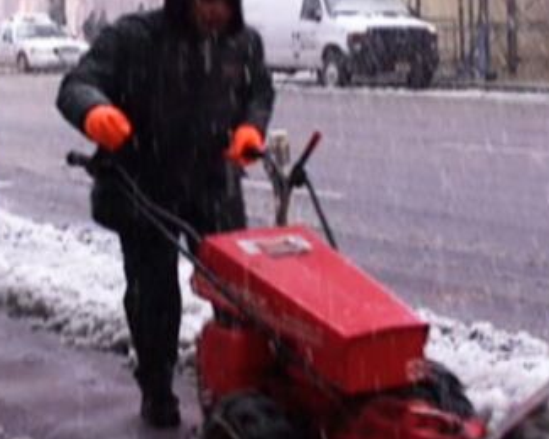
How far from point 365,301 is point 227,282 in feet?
1.66

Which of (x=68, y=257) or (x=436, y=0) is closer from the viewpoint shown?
(x=68, y=257)

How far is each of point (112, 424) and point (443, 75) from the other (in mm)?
28302

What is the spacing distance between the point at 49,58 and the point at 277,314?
132 feet

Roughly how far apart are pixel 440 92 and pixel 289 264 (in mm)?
25628

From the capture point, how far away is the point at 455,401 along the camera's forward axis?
5.02 meters

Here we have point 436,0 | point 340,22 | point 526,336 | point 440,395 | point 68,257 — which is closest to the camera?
point 440,395

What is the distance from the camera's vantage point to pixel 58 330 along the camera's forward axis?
8.91 meters

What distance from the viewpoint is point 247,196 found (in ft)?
48.9

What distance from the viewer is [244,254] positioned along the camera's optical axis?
5.28 meters

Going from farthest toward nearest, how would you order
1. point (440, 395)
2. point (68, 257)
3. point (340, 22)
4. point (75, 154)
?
point (340, 22) → point (68, 257) → point (75, 154) → point (440, 395)

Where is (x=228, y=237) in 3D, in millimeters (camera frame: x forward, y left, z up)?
(5428, 142, -55)

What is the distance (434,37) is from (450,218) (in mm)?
19270

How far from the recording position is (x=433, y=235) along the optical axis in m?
12.4

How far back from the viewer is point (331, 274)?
17.0ft

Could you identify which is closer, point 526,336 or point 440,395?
point 440,395

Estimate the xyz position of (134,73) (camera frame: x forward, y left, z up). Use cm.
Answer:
(612, 49, 51)

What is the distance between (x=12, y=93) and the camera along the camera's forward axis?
34.8 metres

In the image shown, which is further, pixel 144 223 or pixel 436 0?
pixel 436 0

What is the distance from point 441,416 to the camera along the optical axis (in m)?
4.74

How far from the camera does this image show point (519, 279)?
10.4m

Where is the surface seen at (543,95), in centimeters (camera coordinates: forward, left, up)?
(2824, -438, 202)

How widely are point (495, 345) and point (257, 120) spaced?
7.79ft
